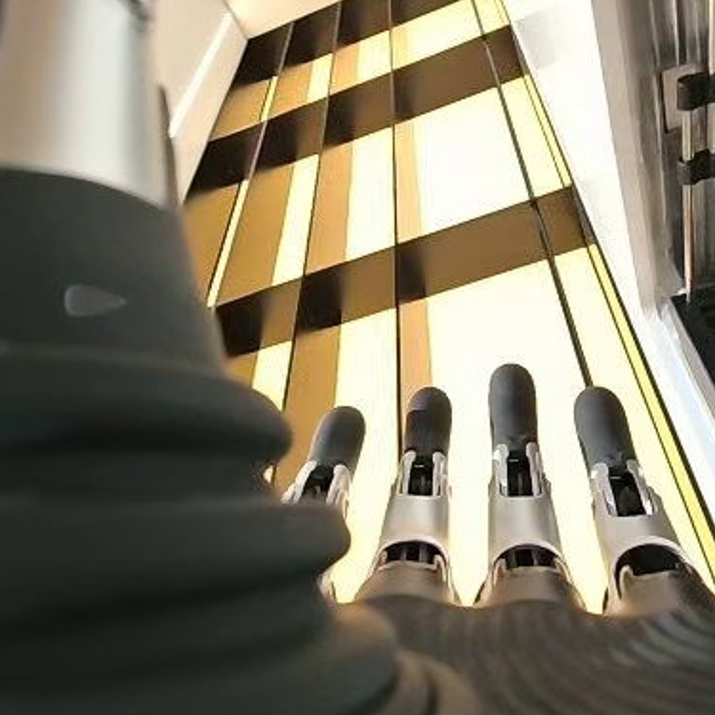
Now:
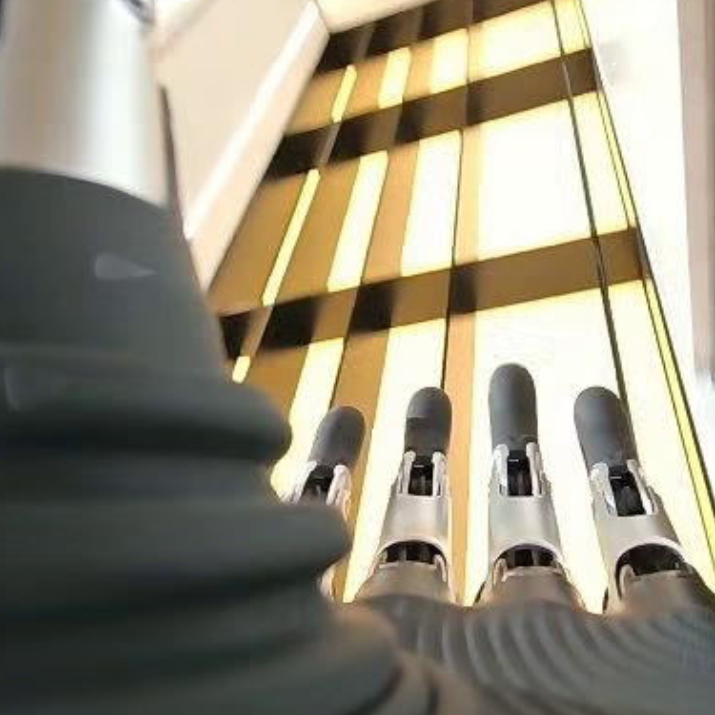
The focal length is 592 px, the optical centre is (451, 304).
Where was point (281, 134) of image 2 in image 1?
[207, 137]
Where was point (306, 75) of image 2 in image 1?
[226, 79]
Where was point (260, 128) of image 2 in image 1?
[185, 132]
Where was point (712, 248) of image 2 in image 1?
[643, 173]
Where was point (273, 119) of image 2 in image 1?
[198, 122]
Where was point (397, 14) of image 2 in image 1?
[314, 13]
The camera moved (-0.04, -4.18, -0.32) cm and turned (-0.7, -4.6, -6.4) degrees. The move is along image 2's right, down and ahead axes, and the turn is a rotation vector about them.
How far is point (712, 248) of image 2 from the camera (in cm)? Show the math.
Match in image 1: (643, 173)
Lens distortion: small
With the camera's turn undone = (643, 173) rotated by (0.7, 4.6, 6.4) degrees = (712, 187)
Disparity in y = 187 - 248 = -61 px
Pixels from centre = 187 - 304 = -117 px
Depth = (focal length * move down - pixels from centre * move ahead) / disparity = (592 * (-4.18) - (-117) * (-0.32)) / (-61) = (-2474.56 - 37.44) / (-61) = -2512 / (-61) = 41.2 cm
